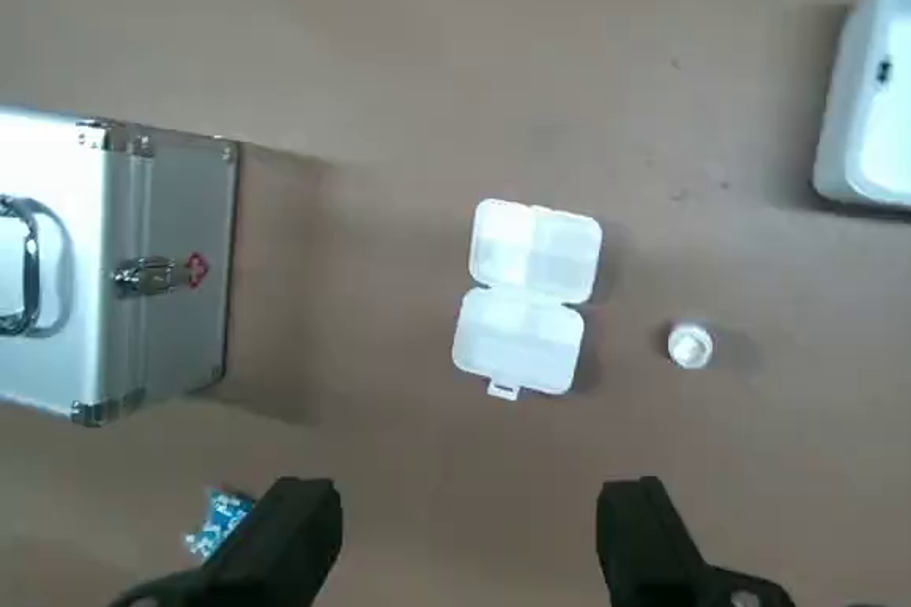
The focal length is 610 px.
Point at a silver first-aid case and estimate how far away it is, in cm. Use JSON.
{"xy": [117, 210], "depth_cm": 47.3}
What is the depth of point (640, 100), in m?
0.497
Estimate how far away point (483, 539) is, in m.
0.587
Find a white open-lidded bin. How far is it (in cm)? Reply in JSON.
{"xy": [533, 254], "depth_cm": 51.9}
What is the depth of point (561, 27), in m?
0.505
